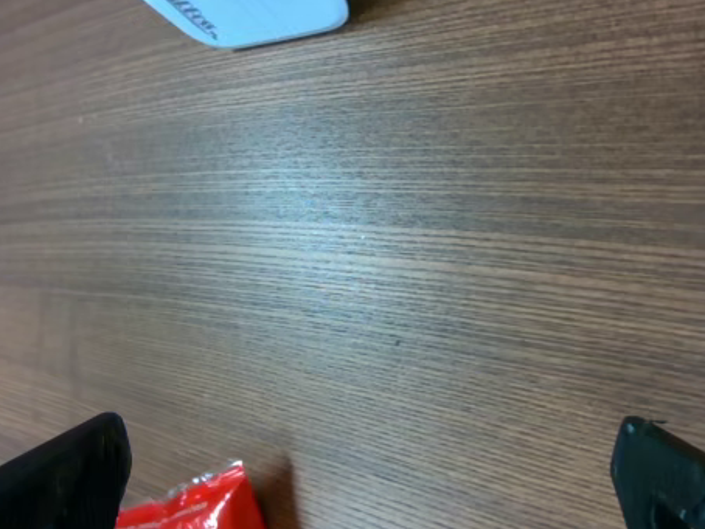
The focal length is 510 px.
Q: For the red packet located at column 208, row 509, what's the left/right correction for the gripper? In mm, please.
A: left 71 millimeters
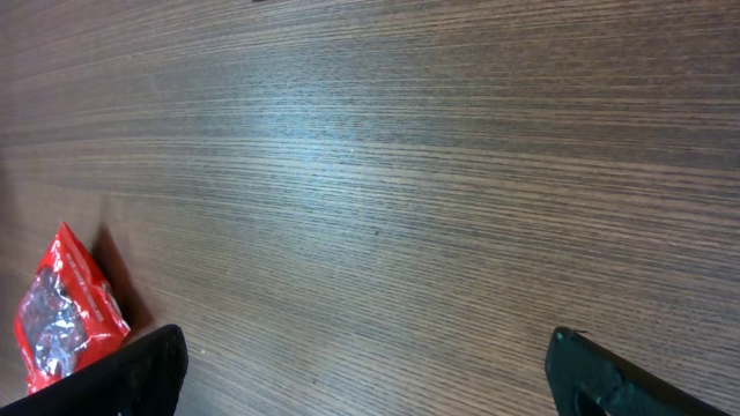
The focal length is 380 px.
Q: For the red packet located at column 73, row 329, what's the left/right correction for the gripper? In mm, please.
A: left 211 millimeters
